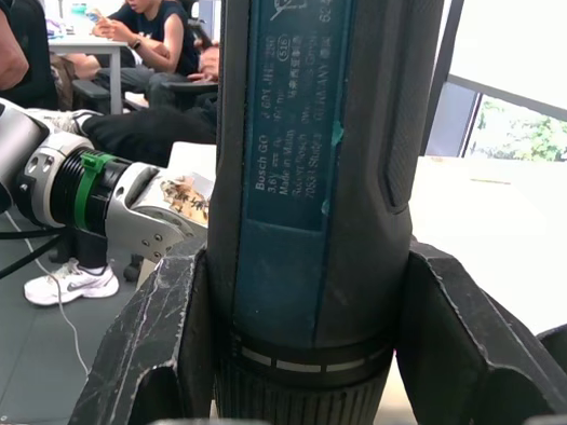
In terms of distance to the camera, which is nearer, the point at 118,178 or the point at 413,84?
the point at 413,84

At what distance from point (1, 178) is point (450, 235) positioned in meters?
0.39

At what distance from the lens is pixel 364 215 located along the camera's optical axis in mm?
66

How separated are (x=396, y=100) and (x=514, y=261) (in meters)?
0.39

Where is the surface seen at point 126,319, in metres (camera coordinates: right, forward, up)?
(-0.024, 0.065, -0.017)

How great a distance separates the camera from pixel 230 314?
2.99 inches

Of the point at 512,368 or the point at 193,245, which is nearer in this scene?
the point at 512,368

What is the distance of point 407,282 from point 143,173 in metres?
0.22

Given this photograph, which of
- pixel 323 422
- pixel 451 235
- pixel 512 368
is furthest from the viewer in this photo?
pixel 451 235

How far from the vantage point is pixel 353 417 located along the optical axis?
0.274ft

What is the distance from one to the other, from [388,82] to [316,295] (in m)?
0.04

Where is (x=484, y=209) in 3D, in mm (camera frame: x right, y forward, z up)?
(236, 499, 3)

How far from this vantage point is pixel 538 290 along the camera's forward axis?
35.6 cm

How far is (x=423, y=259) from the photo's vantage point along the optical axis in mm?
75

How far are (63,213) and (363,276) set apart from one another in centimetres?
24.8

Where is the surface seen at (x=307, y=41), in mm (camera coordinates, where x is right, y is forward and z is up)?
(3, 60, 24)

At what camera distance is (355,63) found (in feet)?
0.20

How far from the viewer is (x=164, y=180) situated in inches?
10.56

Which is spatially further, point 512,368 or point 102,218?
point 102,218

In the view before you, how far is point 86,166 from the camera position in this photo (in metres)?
0.26

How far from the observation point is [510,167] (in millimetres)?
664

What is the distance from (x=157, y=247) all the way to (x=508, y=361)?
235 millimetres

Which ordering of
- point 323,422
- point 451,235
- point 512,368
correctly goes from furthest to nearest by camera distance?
1. point 451,235
2. point 323,422
3. point 512,368
